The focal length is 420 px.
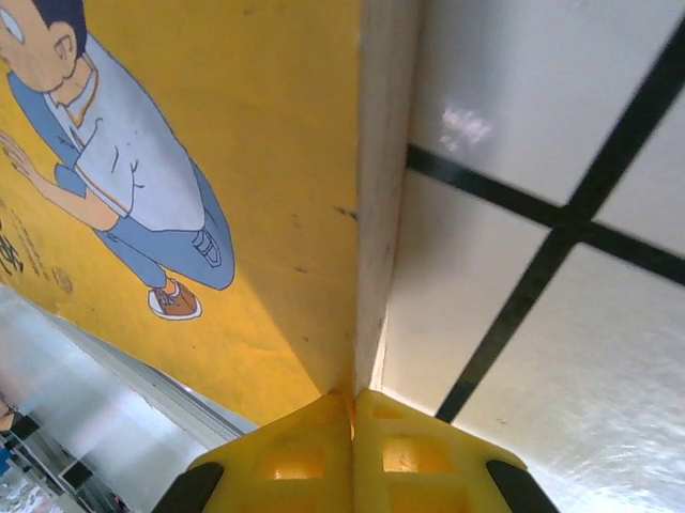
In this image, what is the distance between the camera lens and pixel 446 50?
5.5 centimetres

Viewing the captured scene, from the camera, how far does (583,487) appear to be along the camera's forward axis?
0.087m

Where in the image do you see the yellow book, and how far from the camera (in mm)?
(214, 160), 68 mm

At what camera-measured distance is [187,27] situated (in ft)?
0.183

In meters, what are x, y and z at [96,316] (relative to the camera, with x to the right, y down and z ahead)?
(-0.081, 0.019, 0.139)

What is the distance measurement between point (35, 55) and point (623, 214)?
0.327 ft

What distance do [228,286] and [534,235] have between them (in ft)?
0.191

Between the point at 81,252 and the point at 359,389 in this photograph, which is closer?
the point at 359,389

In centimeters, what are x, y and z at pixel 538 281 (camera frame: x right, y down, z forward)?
(3.1, 0.3, 6.6)

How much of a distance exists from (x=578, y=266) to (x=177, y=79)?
0.065 metres

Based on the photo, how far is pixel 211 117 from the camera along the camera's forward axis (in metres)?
0.063

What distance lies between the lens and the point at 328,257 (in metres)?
0.067

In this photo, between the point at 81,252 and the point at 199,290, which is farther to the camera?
the point at 81,252

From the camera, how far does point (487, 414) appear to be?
0.295 feet

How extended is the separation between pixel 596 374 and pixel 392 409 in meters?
0.036

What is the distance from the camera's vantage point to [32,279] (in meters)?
0.151

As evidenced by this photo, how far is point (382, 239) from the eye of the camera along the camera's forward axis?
70mm

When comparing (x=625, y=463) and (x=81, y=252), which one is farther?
(x=81, y=252)
